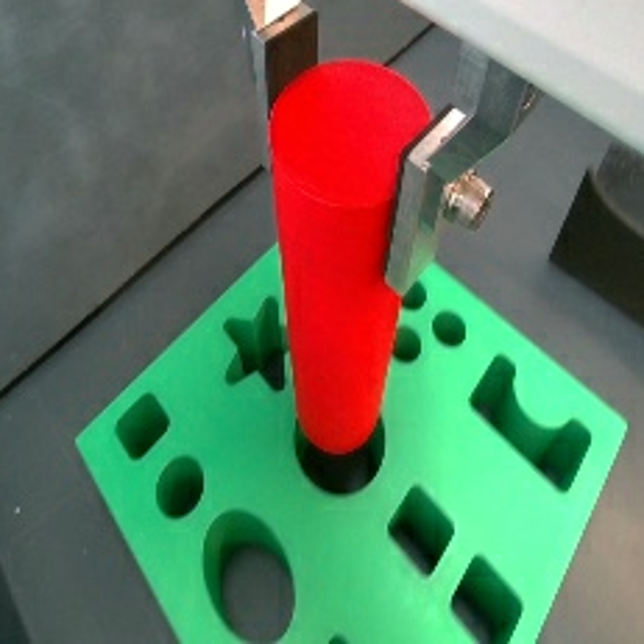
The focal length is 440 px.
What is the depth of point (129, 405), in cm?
26.6
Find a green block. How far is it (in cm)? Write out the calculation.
Pixel: (494, 461)
Opposite edges: (79, 447), (617, 447)
Span in the image = 617 - 79 = 538 px
Physical span ≈ 30.9 cm
Distance = focal length · physical span / span in the image = 440 · 30.9 / 538 = 25.3 cm
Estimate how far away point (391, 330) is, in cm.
17.7
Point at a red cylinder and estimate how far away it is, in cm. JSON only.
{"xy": [341, 129], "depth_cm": 13.2}
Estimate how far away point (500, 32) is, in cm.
6.9
